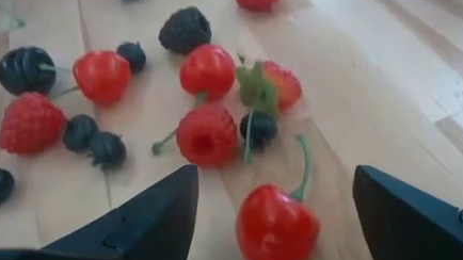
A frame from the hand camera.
the glossy red cherry tomato at (100,68) width estimate:
0.02 m
the green stem at (302,140) depth value:
0.14 m
